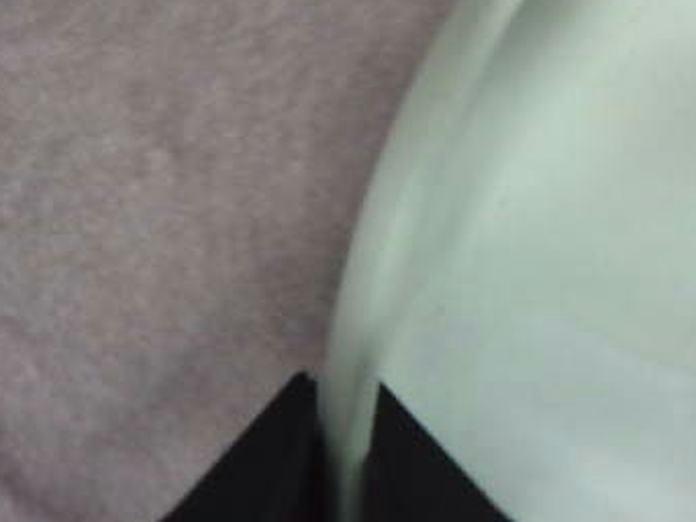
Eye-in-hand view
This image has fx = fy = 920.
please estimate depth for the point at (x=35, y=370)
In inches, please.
approximately 8.1 inches

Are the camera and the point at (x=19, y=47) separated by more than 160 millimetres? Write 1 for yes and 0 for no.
1

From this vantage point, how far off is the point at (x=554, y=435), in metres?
approximately 0.164 metres

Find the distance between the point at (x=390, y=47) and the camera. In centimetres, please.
approximately 20.8 centimetres

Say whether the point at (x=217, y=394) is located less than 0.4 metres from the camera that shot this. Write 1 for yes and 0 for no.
1

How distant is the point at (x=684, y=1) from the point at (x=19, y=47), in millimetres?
approximately 135 millimetres

